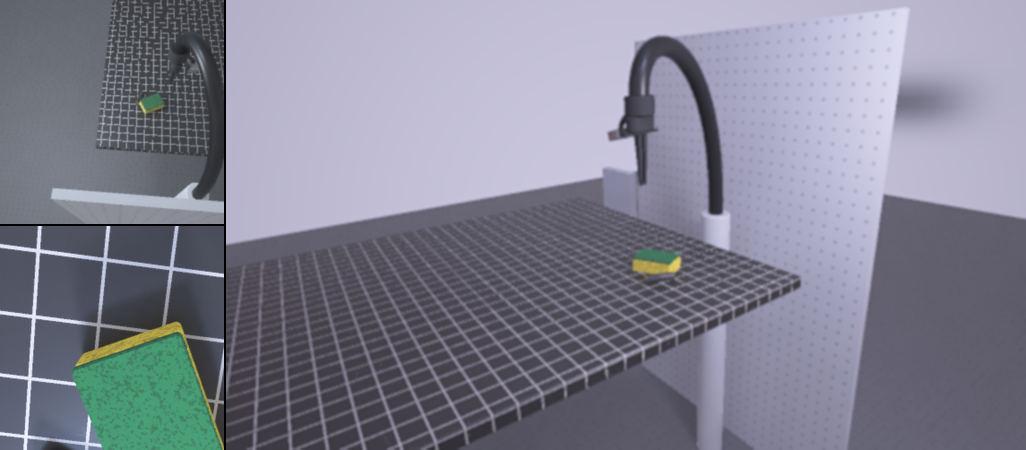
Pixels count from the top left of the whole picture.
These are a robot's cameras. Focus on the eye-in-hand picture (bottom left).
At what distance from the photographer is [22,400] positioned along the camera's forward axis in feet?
1.047

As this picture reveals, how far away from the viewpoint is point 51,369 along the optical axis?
1.027 ft

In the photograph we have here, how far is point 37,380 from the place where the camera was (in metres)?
0.315

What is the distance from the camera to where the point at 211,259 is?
0.289 m

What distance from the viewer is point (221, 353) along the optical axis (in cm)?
30.0

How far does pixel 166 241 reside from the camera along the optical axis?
0.290 metres

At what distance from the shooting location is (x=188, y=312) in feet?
0.974
